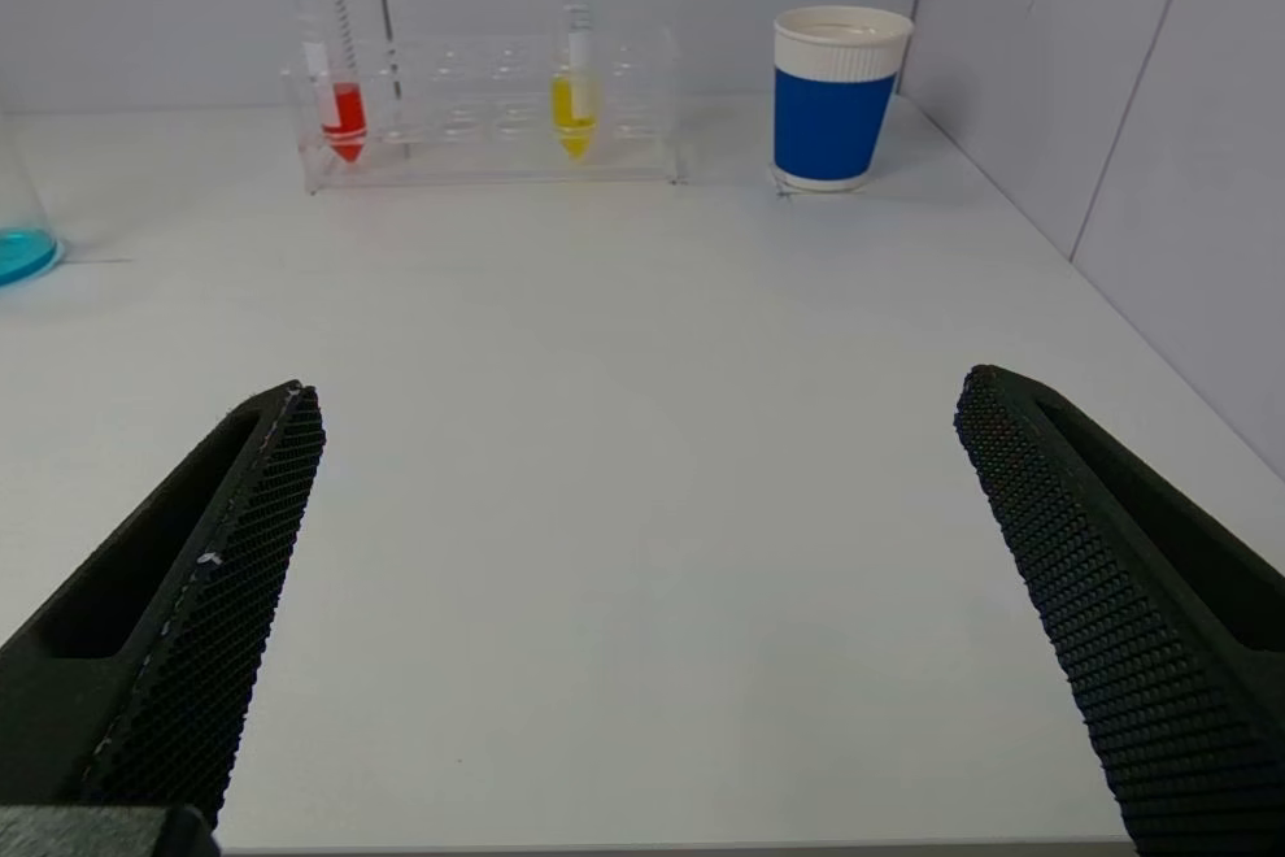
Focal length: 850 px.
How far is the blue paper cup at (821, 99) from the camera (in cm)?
47.4
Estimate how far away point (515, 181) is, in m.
0.538
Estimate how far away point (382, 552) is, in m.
0.290
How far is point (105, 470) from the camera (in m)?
0.327
